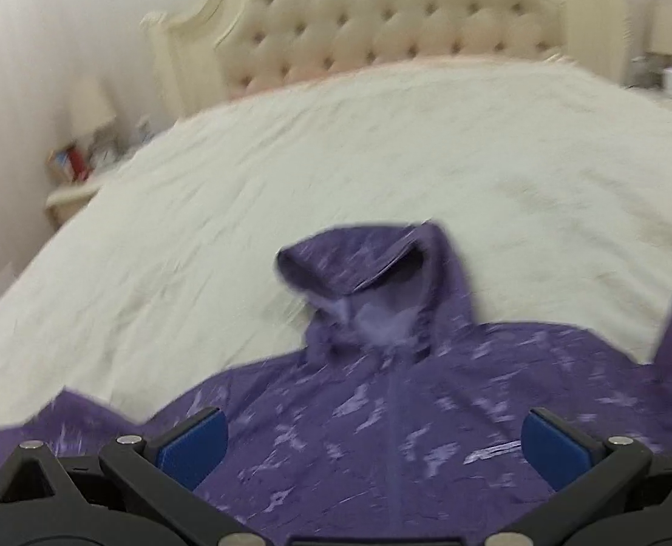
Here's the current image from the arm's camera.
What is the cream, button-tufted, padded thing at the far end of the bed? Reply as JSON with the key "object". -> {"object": "headboard"}
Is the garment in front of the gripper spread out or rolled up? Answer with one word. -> Spread
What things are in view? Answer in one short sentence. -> A purple hooded jacket lies on a bed with a cream cover and a tufted headboard, with bedside tables, a lamp and a gripper's fingers also in view.
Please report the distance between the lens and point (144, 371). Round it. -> 49 centimetres
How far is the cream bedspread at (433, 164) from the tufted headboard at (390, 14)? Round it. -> 80 centimetres
